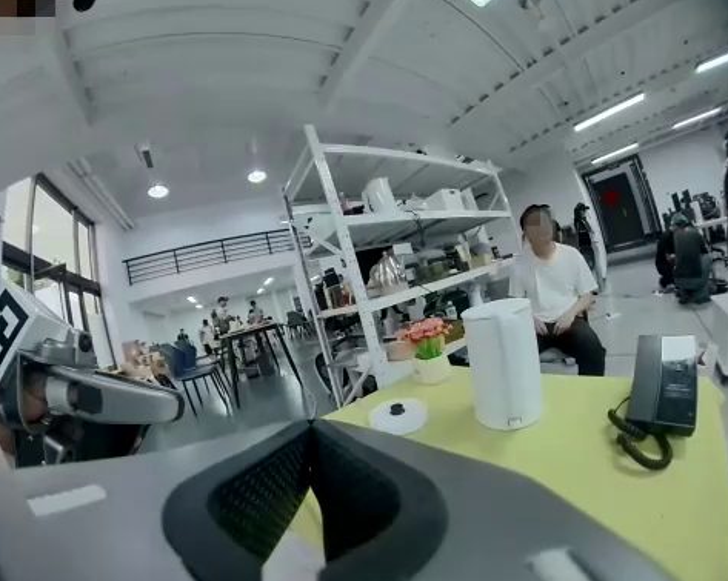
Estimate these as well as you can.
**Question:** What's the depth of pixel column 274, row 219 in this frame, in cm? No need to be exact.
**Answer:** 675

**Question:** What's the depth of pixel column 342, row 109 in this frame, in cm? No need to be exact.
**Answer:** 201

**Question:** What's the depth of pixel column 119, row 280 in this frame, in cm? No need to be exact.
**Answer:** 424

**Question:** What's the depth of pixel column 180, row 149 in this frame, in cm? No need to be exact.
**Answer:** 363

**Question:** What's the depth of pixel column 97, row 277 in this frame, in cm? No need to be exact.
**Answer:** 351

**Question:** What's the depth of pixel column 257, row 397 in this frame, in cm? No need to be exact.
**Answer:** 216

